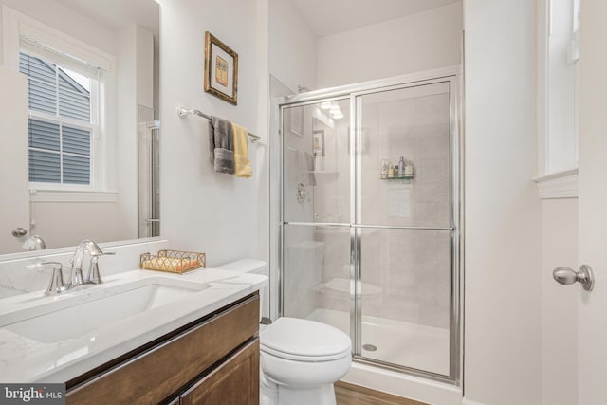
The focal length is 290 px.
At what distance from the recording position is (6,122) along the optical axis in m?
0.85

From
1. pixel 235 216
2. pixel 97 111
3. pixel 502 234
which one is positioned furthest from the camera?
pixel 235 216

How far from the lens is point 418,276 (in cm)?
221

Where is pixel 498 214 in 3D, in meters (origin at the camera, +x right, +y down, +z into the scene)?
(1.00, 0.06, 1.49)

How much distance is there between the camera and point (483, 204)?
4.99ft

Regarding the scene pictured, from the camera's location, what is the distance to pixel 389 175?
2109 mm

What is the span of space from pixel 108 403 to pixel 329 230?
178 centimetres

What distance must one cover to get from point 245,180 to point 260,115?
0.51 m

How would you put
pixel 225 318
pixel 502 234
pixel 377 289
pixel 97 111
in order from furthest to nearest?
pixel 377 289 > pixel 502 234 > pixel 97 111 > pixel 225 318

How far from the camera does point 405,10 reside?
253 cm

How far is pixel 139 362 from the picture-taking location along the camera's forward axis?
61 cm

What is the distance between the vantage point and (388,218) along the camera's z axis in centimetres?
211

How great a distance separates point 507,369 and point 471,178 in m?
0.99

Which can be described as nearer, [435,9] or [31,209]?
[31,209]

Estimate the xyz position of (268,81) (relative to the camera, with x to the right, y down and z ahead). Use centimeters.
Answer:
(-25, -87, 208)

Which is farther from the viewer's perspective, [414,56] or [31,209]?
[414,56]

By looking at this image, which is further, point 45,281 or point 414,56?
point 414,56

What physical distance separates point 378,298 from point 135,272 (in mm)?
1725

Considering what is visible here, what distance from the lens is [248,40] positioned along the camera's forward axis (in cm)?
196

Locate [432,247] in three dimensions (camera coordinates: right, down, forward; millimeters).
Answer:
(895, 308, 2008)

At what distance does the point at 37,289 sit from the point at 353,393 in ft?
5.45

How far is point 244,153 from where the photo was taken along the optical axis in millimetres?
1702

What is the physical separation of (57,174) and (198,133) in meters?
0.68
